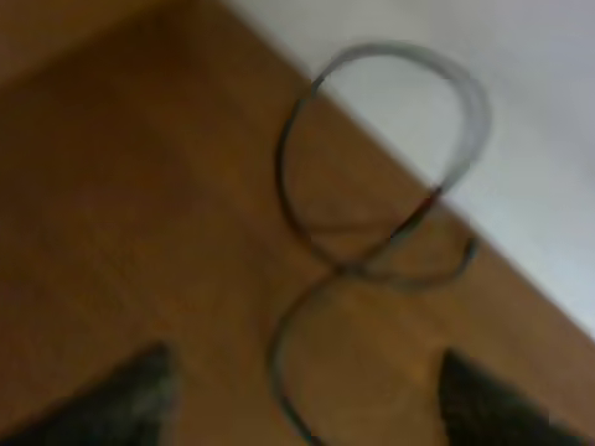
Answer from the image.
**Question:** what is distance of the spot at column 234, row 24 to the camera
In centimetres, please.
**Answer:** 37.4

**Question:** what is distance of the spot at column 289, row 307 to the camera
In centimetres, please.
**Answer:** 30.0

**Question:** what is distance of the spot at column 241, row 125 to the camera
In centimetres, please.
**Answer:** 34.2

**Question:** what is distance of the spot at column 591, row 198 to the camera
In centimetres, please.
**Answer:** 26.0

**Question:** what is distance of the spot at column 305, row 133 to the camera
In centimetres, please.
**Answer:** 35.2

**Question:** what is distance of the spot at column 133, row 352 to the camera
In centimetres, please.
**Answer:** 27.0

